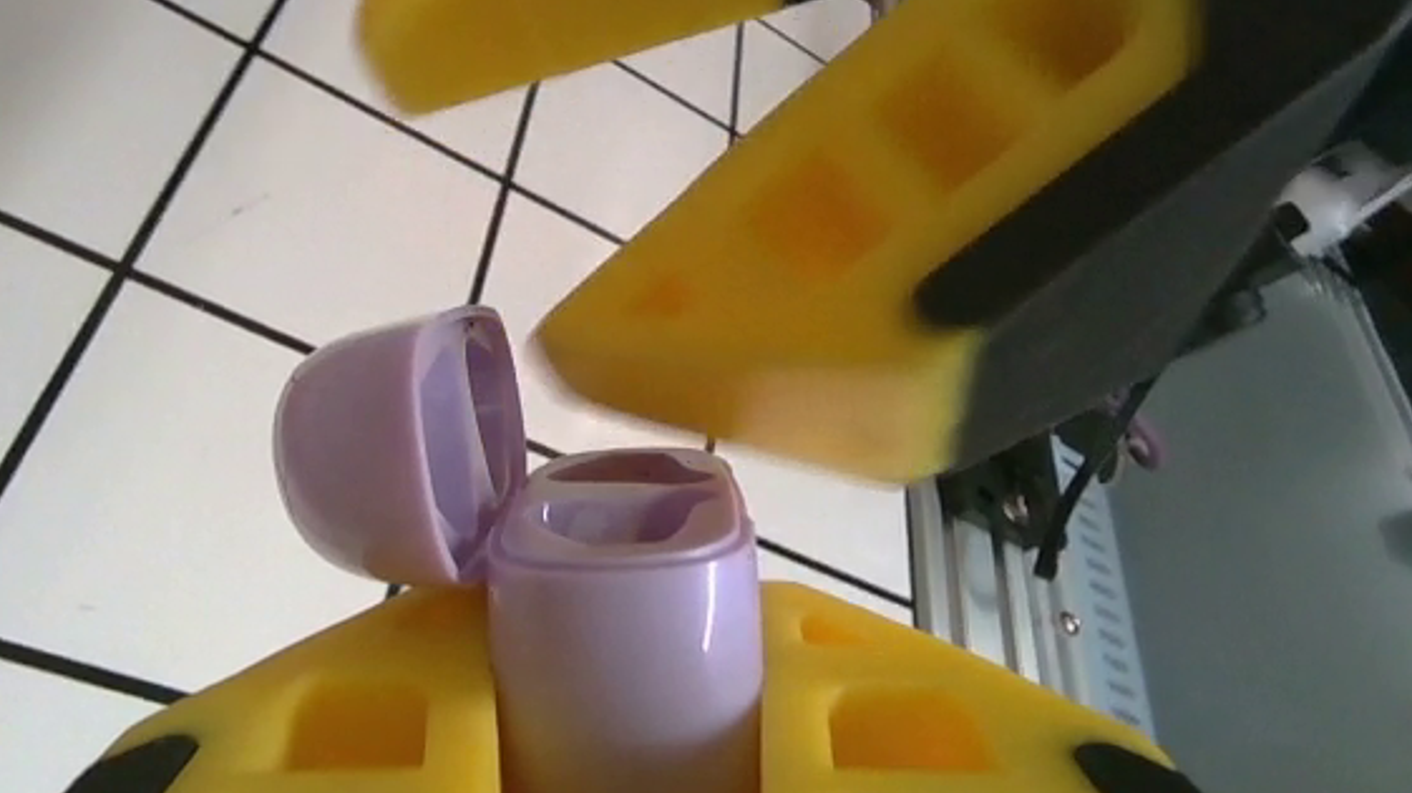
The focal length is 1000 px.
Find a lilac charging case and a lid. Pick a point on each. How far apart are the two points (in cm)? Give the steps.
Lilac charging case: at (612, 557), depth: about 6.6 cm
Lid: at (401, 436), depth: about 6.9 cm
Gap across the image: about 1.7 cm
Depth gap = 6.9 - 6.6 = 0.3 cm
Straight-line distance = sqrt(gap across the image^2 + depth gap^2) = sqrt(1.7^2 + 0.3^2) = 1.7 cm
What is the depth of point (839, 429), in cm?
8.5
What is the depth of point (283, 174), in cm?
31.9
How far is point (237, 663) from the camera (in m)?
0.241
